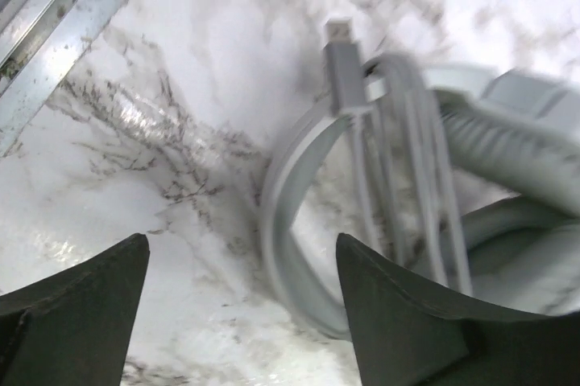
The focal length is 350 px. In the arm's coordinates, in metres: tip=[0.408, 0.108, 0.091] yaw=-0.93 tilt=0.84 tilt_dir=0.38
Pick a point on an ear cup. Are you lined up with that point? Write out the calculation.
Ear cup: at (510, 156)
Spot straight below the gripper: (213, 219)
Gap right in the picture ≈ 0.126 m
Gap up in the picture ≈ 0.037 m
Picture right, in the arm's axes = (cos(yaw), sin(yaw)) = (cos(-0.93), sin(-0.93)) = (0.598, -0.802)
Picture up, in the arm's axes = (-sin(yaw), cos(yaw)) = (0.802, 0.598)
Move = gap right × picture right + gap up × picture up = 0.126 × (0.598, -0.802) + 0.037 × (0.802, 0.598) = (0.105, -0.079) m
New position = tip + move = (0.408, 0.108) + (0.105, -0.079) = (0.513, 0.029) m
Distance to move = √(0.105² + (-0.079)²) = 0.131 m
Lined up (within 0.02 m)? 0.131 ≥ 0.02, so no
